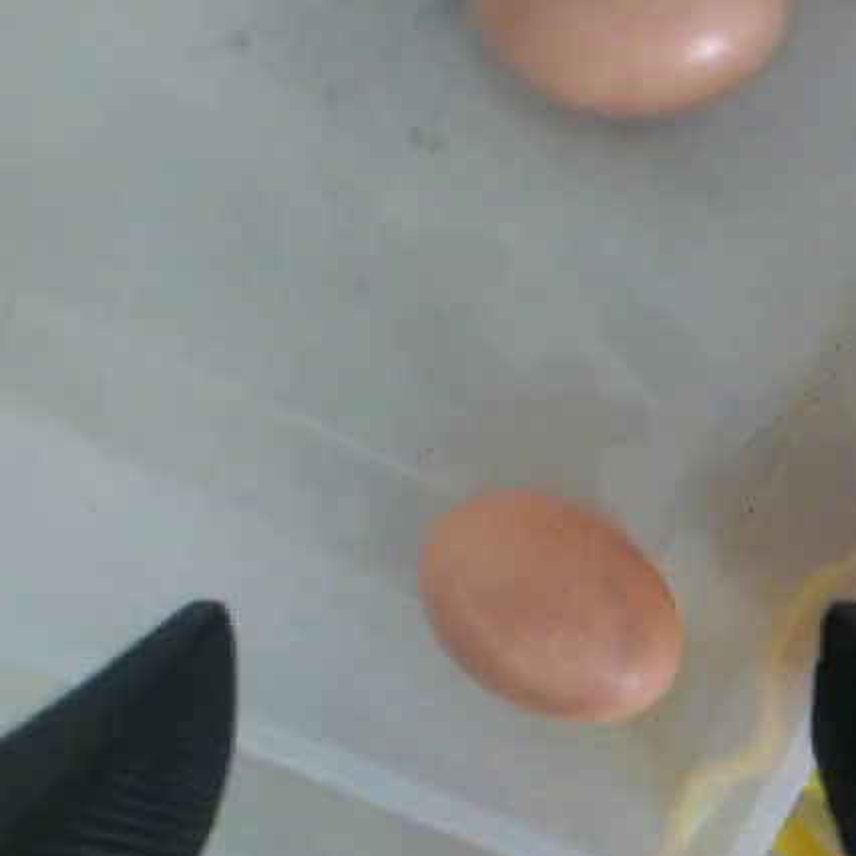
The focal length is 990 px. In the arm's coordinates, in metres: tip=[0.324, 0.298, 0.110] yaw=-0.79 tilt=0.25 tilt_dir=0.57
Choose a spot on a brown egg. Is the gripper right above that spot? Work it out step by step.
Brown egg: pixel (549, 607)
Going straight down, the gripper lands at: (510, 509)
Error right in the image ≈ 0.008 m
Error up in the image ≈ -0.016 m
Image right, in the arm's axes = (cos(yaw), sin(yaw)) = (cos(-0.79), sin(-0.79)) = (0.704, -0.710)
Image up, in the arm's axes = (-sin(yaw), cos(yaw)) = (0.710, 0.704)
Move = error right × image right + error up × image up = 0.008 × (0.704, -0.710) + (-0.016) × (0.710, 0.704) = (-0.006, -0.017) m
New position = tip + move = (0.324, 0.298) + (-0.006, -0.017) = (0.318, 0.281) m
Length of the move = √((-0.006)² + (-0.017)²) = 0.018 m
Lined up (within 0.02 m)? 0.018 < 0.02, so yes
